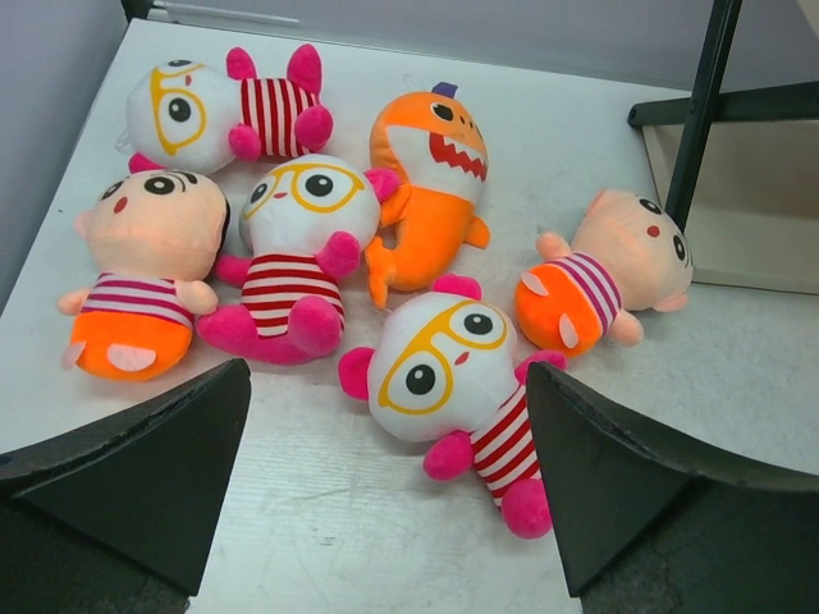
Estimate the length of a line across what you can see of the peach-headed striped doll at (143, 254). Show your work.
Real size ≈ 15.8 cm
Endpoints: (126, 379), (156, 171)
Size in pixels = √((156 - 126)² + (379 - 171)²) = 210 px
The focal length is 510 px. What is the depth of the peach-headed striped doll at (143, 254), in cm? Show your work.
Distance from the camera = focal length · real size / size in pixels = 510 · 15.8 / 210 = 38.4 cm
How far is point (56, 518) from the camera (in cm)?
6.8
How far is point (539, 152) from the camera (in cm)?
57.3
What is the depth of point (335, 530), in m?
0.369
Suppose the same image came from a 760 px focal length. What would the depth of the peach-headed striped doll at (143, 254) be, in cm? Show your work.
Distance from the camera = focal length · real size / size in pixels = 760 · 15.8 / 210 = 57.2 cm
